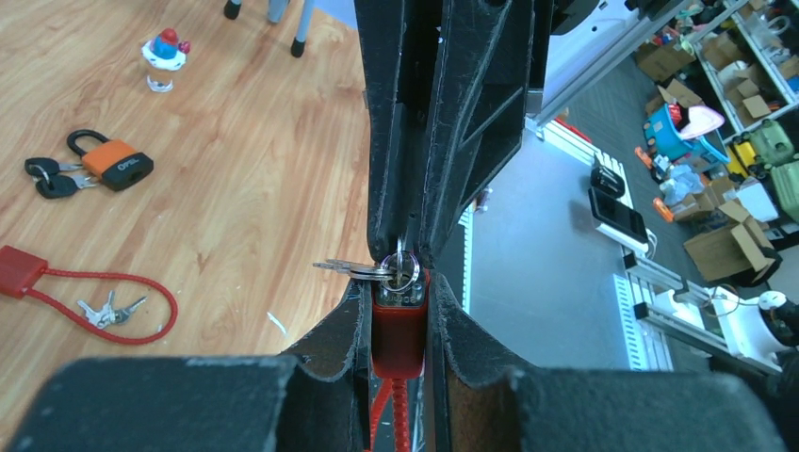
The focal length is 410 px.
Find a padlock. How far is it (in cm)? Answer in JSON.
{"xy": [121, 165], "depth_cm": 39.2}
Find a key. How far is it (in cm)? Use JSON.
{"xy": [59, 185], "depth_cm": 36.8}
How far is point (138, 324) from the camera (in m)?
0.360
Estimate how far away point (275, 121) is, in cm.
54.0
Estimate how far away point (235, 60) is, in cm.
55.3
